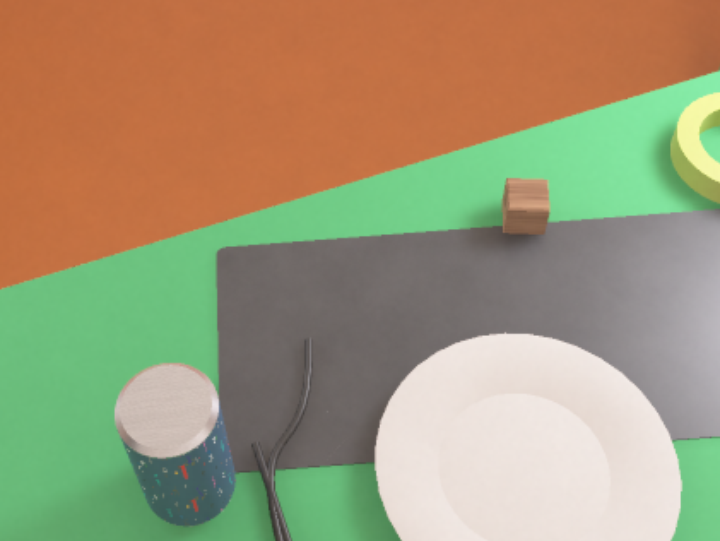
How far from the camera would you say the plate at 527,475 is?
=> 74.9 centimeters.
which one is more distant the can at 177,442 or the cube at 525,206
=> The cube.
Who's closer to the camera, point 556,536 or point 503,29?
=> Point 556,536.
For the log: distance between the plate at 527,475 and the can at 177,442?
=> 26.1 centimeters.
